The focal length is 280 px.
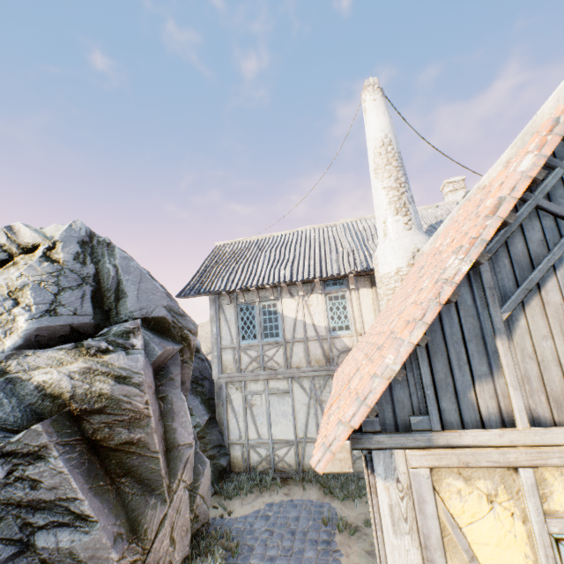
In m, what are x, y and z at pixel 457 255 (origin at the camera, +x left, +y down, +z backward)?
(-1.39, -0.21, -2.23)

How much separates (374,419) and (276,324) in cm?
695

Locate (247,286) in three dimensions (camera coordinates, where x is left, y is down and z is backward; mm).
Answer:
(1130, 157, -9156)

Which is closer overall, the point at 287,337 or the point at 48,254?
the point at 48,254

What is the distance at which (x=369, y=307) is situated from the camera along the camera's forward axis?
28.8ft

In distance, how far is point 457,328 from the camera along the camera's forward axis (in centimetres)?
248

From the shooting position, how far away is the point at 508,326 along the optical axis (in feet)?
7.89

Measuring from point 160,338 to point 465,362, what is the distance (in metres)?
5.55

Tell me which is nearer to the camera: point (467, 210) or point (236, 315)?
point (467, 210)

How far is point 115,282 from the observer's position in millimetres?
6207

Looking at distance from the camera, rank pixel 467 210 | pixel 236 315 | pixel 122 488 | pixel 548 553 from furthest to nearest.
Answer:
pixel 236 315 > pixel 122 488 > pixel 467 210 > pixel 548 553

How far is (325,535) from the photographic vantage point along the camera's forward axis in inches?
229

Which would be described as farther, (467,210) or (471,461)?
(467,210)

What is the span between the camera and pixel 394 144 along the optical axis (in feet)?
28.1

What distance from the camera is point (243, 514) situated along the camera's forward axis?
22.4ft

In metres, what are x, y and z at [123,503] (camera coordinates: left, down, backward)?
(2.51, 3.52, -4.48)

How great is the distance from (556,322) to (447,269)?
1.05 metres

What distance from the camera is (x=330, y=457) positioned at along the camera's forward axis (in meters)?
2.23

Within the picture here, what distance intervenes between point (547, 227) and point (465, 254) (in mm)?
1003

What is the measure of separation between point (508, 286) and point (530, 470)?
1.43m

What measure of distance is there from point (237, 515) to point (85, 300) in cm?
608

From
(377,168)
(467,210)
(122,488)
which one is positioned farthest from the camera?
(377,168)

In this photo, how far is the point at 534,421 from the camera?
2.25 meters
